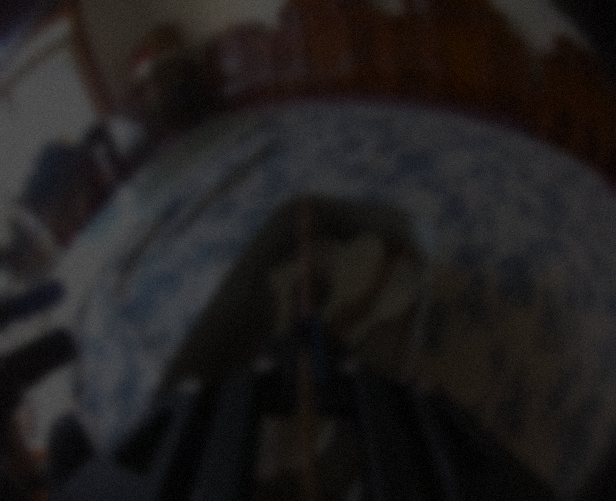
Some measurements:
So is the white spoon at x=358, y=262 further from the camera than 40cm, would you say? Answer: nope
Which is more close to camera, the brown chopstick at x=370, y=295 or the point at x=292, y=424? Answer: the point at x=292, y=424
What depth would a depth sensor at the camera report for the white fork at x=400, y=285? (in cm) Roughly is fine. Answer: 16cm
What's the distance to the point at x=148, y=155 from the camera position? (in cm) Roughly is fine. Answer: 128cm
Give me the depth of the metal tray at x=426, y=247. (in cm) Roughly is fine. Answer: 15cm
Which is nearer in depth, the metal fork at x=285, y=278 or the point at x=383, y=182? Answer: the metal fork at x=285, y=278
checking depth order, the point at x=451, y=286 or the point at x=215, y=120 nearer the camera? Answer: the point at x=451, y=286
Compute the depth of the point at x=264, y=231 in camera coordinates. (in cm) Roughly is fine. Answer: 18cm
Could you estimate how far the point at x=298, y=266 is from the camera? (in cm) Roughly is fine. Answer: 17cm
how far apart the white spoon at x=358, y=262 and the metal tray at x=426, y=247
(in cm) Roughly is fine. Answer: 5cm
